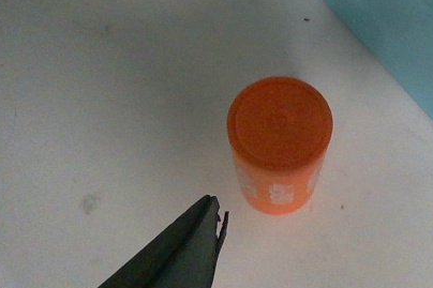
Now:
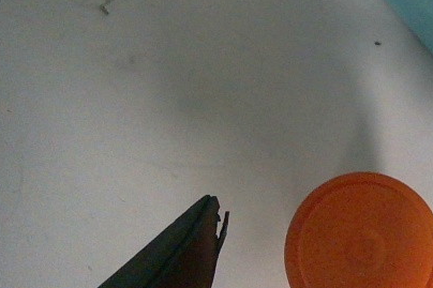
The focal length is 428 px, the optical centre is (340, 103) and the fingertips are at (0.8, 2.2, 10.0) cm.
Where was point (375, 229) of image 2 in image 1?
[288, 110]
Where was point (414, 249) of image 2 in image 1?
[312, 123]
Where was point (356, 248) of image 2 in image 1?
[274, 120]
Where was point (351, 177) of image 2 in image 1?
[274, 79]
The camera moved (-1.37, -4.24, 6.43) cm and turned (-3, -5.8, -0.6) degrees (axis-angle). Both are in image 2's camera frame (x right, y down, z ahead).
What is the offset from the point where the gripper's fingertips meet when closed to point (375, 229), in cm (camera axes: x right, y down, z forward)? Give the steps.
In image 1: (288, 110)
Lens distortion: small
Corrected for the turn = (288, 110) rotated by (3, 5.8, 0.6) degrees = (332, 87)
Parallax in y = 87 − 229 = -142 px
Pixels from centre = 87 − 103 = -16 px
Depth = (focal length × move down − pixels from centre × move ahead) ÷ parallax = (428 × (-4.24) − (-16) × 6.43) ÷ (-142) = (-1814.72 − (-102.88)) ÷ (-142) = -1711.84 ÷ (-142) = 12.1 cm
Right of the camera = (x − centre x) × depth ÷ focal length = (375 − 340) × 12.1 ÷ 428 = 1.0 cm
Down from the camera = (y − centre y) × depth ÷ focal length = (229 − 103) × 12.1 ÷ 428 = 3.6 cm
Offset = (right, down, depth) − fingertips = (1.0, 3.6, 12.1) − (0.8, 2.2, 10.0) = (0.2, 1.4, 2.1) cm
Would closing now pinch that exact spot? no
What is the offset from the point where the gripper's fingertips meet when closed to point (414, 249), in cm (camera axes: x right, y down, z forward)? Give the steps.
In image 1: (312, 123)
Lens distortion: small
Corrected for the turn = (312, 123) rotated by (3, 5.8, 0.6) degrees = (355, 100)
Parallax in y = 100 − 249 = -149 px
Pixels from centre = 100 − 103 = -3 px
Depth = (focal length × move down − pixels from centre × move ahead) ÷ parallax = (428 × (-4.24) − (-3) × 6.43) ÷ (-149) = (-1814.72 − (-19.29)) ÷ (-149) = -1795.43 ÷ (-149) = 12.0 cm
Right of the camera = (x − centre x) × depth ÷ focal length = (414 − 340) × 12.0 ÷ 428 = 2.1 cm
Down from the camera = (y − centre y) × depth ÷ focal length = (249 − 103) × 12.0 ÷ 428 = 4.1 cm
Offset = (right, down, depth) − fingertips = (2.1, 4.1, 12.0) − (0.8, 2.2, 10.0) = (1.3, 1.9, 2.0) cm
Would closing now pinch that exact spot? no
